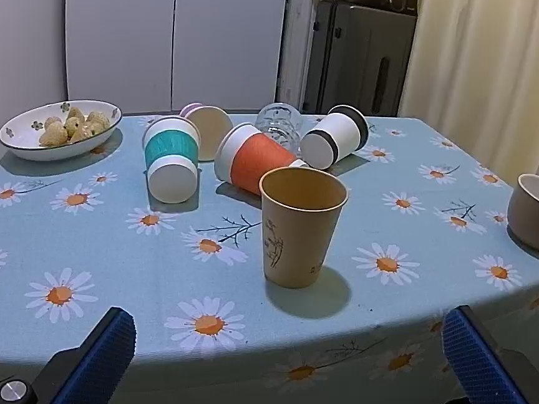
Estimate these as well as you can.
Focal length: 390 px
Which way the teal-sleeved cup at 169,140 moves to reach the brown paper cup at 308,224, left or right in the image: right.
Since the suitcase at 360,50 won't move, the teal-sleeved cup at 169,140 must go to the right in the image to meet it.
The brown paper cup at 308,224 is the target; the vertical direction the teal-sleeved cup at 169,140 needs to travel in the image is down.
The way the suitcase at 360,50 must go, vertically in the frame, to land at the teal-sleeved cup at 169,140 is down.
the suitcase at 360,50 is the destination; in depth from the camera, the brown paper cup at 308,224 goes farther
